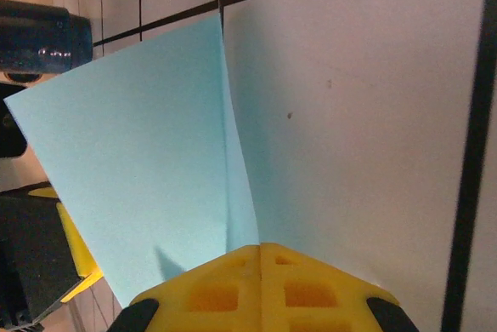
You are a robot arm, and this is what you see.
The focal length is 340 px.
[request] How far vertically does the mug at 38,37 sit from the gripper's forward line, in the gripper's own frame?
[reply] Up 0.021 m
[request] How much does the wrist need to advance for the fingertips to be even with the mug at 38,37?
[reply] ~0.237 m
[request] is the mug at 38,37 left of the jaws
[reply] Yes
